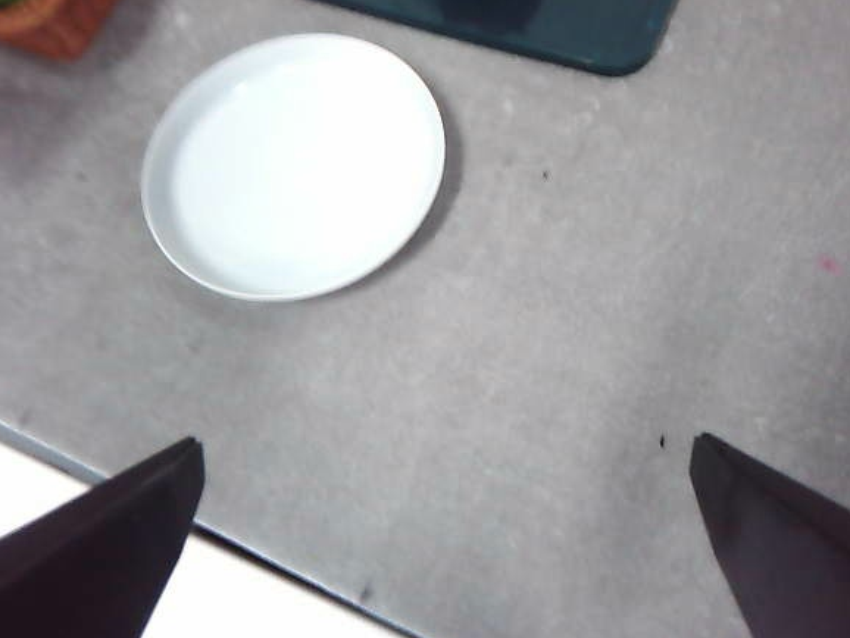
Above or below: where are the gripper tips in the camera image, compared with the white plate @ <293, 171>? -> below
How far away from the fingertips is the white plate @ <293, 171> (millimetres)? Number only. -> 327
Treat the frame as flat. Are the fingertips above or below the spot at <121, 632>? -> above
